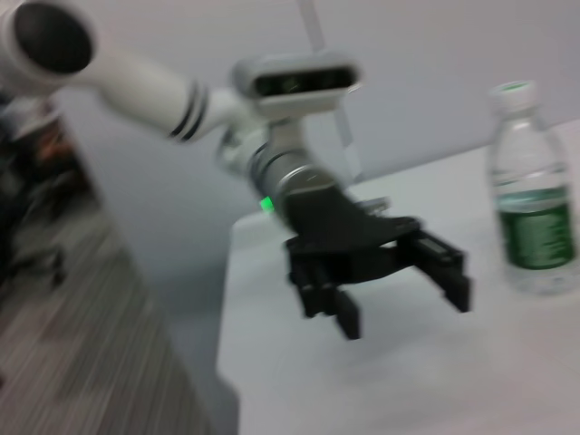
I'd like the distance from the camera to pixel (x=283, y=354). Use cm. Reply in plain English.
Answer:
Pixel (x=283, y=354) is at a depth of 49.5 centimeters.
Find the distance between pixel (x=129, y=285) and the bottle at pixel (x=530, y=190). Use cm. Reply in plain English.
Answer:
Straight-line distance, pixel (x=129, y=285) to the bottle at pixel (x=530, y=190): 247.9 centimeters.
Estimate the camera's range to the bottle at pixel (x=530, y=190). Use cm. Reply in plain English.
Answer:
From where the picture was taken, the bottle at pixel (x=530, y=190) is about 43.4 centimeters away.
